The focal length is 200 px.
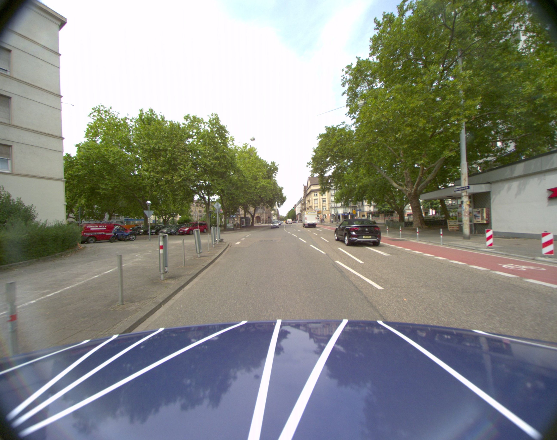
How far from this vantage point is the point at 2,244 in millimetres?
6320

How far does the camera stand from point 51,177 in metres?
13.5

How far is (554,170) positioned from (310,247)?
12.4 m

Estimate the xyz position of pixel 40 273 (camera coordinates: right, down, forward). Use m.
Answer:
(-7.88, 1.68, 6.44)

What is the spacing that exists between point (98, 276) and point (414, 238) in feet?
56.0

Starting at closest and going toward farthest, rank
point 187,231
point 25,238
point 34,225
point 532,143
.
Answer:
point 25,238 → point 34,225 → point 532,143 → point 187,231

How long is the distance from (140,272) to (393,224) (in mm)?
27636

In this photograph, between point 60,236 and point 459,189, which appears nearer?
point 60,236

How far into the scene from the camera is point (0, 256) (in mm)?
6305

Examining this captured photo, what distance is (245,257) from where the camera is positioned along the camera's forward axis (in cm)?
897

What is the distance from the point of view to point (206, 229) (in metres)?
29.9

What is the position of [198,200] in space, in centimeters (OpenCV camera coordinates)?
(-1710, -457, 4113)

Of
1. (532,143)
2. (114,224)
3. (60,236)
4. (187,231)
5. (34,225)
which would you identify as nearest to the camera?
(34,225)

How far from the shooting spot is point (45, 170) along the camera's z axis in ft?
43.4

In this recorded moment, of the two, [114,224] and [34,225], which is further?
[114,224]

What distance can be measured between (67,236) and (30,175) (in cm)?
731

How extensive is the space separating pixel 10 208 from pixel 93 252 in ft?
11.7

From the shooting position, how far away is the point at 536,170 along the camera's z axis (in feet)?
33.4

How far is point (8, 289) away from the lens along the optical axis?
4918 mm

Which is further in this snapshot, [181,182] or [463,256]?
[181,182]

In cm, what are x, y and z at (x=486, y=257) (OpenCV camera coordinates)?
(776, 132, 734)

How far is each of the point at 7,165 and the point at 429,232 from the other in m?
30.6

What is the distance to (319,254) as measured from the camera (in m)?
8.15
